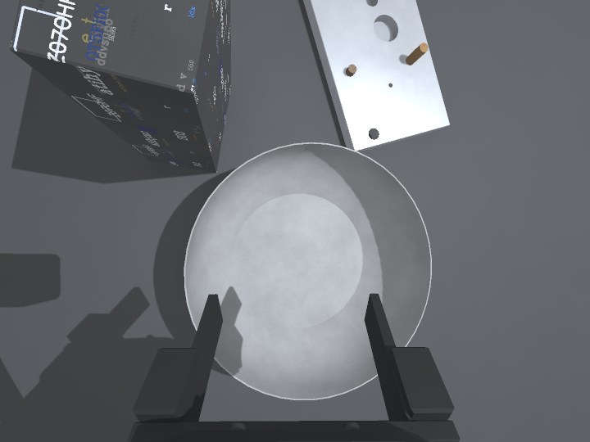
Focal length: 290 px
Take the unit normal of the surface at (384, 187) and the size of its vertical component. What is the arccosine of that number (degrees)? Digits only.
79
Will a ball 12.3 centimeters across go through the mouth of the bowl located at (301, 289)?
Yes
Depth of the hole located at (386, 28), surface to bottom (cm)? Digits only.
1.0
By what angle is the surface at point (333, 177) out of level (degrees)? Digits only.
52
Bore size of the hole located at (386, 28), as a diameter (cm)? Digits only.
2.8
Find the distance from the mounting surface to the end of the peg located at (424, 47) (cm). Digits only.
2.3
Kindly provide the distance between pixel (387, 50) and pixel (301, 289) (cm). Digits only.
25.6
